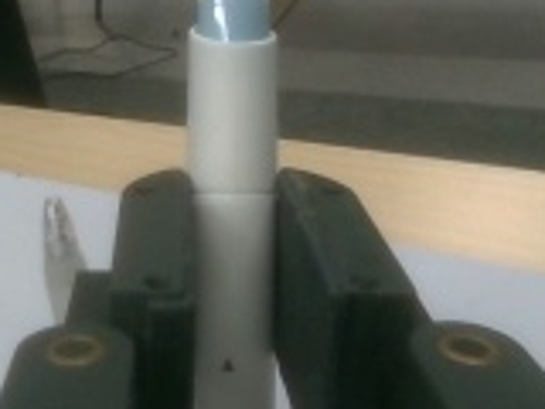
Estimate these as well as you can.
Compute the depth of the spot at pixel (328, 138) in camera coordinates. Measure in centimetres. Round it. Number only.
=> 167
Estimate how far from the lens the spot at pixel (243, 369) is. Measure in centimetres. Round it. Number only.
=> 9
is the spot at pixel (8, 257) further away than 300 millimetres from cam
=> Yes.
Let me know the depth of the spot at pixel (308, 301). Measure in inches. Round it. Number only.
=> 3
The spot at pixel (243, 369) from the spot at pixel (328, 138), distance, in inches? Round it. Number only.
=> 63
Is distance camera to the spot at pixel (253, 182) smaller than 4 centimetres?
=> No.
